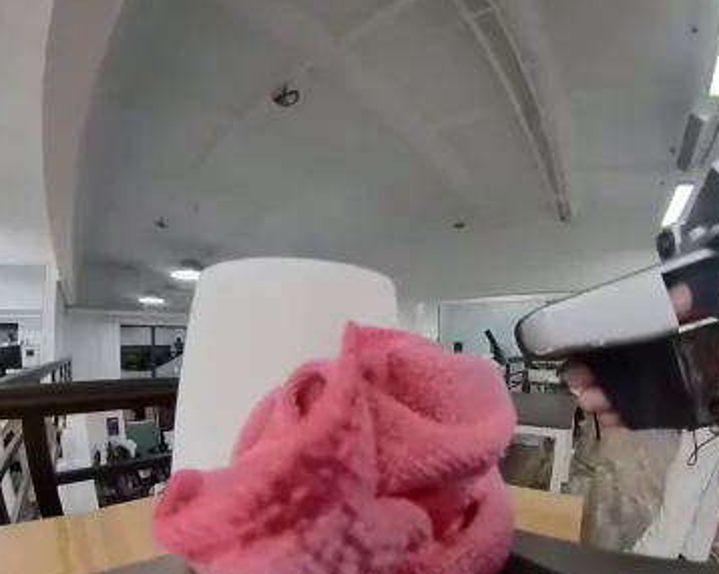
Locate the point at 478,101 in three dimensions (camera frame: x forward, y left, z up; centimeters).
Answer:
(274.5, -110.2, 184.2)

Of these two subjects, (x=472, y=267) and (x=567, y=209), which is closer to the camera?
(x=567, y=209)

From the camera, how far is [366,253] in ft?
21.050

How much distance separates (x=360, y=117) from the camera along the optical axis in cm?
306.7

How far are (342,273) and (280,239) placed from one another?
5.824 metres

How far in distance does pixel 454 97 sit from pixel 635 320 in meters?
3.317

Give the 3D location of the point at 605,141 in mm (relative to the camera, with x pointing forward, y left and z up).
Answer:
(2758, -2609, 1763)

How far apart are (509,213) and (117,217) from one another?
6.143 meters

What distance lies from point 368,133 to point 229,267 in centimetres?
358.4

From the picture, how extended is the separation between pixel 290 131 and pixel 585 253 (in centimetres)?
452.3

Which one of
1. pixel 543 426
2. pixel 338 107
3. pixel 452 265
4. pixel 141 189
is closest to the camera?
pixel 543 426

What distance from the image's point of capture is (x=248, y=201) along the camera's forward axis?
444.4 centimetres

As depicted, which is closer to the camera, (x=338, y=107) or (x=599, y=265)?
(x=338, y=107)

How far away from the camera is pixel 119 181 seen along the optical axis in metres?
3.465

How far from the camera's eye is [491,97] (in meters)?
2.673

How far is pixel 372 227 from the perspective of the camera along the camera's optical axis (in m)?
5.417

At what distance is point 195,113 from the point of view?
2797mm

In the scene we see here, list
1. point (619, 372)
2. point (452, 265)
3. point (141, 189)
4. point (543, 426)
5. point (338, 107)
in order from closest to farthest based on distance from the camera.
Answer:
point (619, 372) < point (543, 426) < point (338, 107) < point (141, 189) < point (452, 265)

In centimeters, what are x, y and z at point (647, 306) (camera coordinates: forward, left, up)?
(9.8, -11.9, -0.1)

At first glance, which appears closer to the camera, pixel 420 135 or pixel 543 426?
pixel 543 426

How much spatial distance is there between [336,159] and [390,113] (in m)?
0.941

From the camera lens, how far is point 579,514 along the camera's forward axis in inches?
16.56

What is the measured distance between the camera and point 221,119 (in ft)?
9.664
